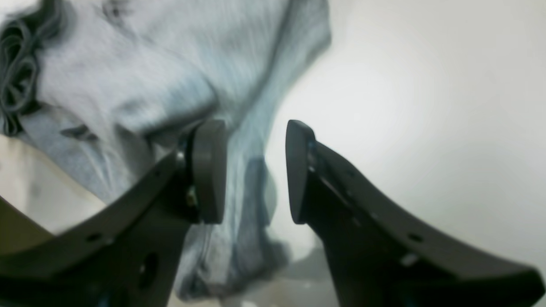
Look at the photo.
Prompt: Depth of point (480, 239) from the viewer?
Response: approximately 132 millimetres

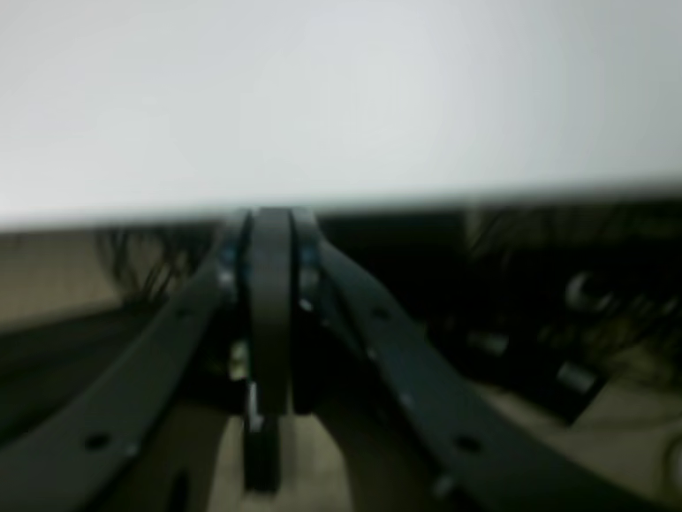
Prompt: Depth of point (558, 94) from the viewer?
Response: approximately 146 millimetres

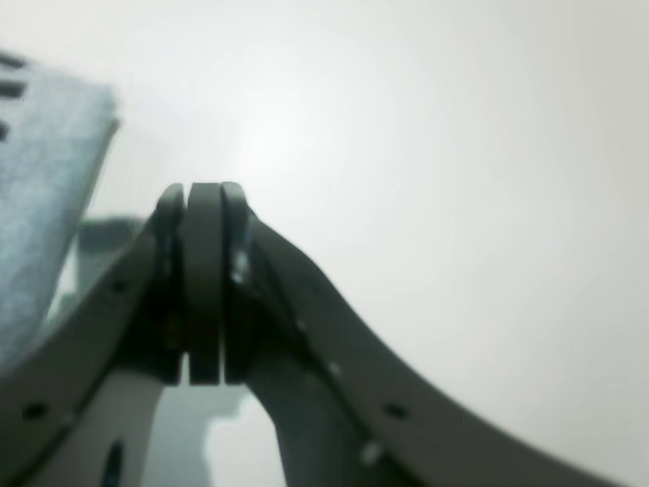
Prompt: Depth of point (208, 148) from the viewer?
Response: approximately 193 millimetres

